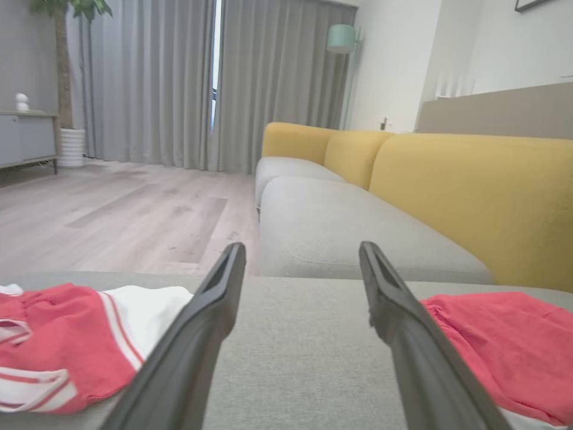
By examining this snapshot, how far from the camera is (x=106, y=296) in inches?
11.26

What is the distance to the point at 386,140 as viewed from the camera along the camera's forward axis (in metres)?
1.639

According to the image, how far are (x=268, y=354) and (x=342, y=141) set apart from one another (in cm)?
223.0

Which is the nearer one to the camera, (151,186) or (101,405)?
(101,405)

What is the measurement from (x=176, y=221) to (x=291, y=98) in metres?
2.427

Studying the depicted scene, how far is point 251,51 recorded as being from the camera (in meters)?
3.416

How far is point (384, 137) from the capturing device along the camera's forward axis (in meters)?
1.720

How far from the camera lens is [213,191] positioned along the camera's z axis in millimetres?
2624

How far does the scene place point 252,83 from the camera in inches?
137.84

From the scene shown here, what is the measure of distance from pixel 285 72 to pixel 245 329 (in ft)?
12.020

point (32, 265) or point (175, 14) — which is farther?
point (175, 14)

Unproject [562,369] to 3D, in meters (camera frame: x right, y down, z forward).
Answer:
(0.245, 0.137, 0.231)

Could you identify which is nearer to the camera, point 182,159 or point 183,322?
point 183,322

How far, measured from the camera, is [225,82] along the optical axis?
347.6cm

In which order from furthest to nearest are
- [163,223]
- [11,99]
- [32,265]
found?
1. [11,99]
2. [163,223]
3. [32,265]

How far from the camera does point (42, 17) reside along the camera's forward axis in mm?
2629

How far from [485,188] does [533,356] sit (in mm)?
719

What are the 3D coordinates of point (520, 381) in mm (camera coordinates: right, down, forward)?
(194, 138, 219)

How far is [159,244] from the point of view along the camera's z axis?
4.729 ft

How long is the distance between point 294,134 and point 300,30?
1.483 metres

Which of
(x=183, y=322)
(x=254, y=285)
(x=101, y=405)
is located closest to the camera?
(x=183, y=322)

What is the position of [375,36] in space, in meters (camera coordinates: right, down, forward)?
(0.834, -1.665, 2.723)

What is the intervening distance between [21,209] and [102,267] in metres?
0.934
